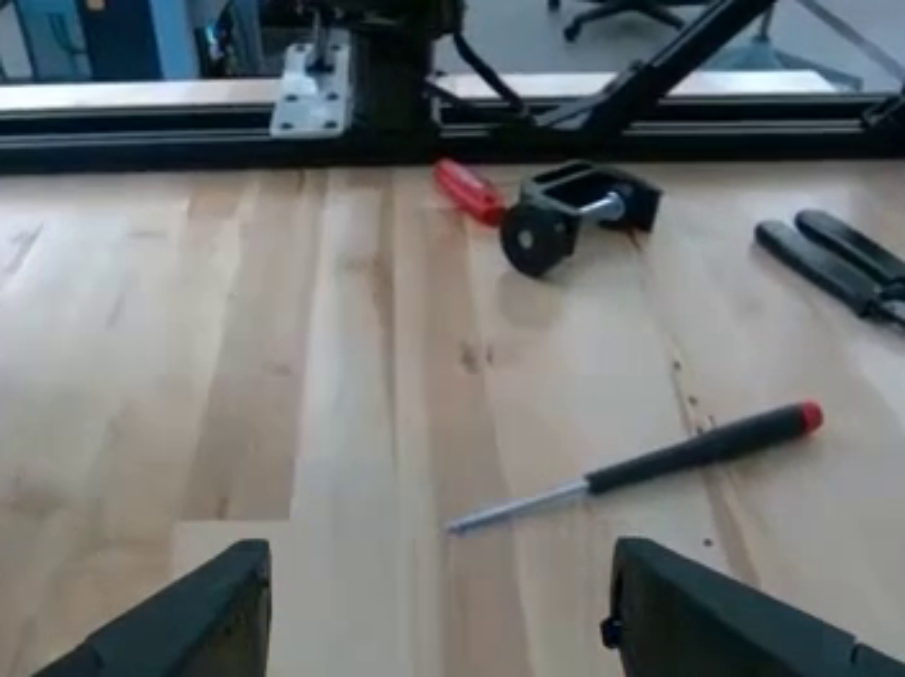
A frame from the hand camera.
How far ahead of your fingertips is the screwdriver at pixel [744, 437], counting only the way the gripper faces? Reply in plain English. About 22.8 centimetres.
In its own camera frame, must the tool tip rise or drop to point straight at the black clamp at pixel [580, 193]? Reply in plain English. Shift up.
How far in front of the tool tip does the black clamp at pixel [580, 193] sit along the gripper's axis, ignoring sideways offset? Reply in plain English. It's 41.0 centimetres.
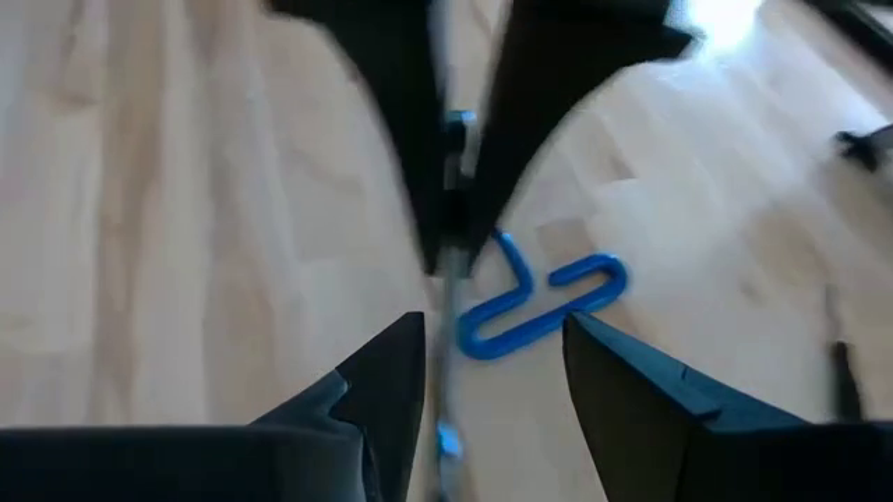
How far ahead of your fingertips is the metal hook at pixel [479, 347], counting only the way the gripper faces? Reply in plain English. About 9.1 centimetres.
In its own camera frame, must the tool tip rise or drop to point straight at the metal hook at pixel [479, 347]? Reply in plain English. Shift down.
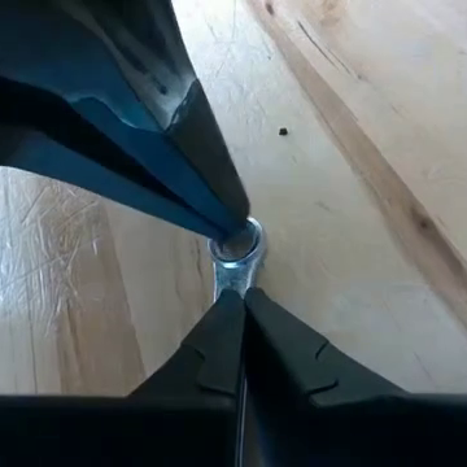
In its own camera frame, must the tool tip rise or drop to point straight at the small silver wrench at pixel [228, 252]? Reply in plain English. Shift up.
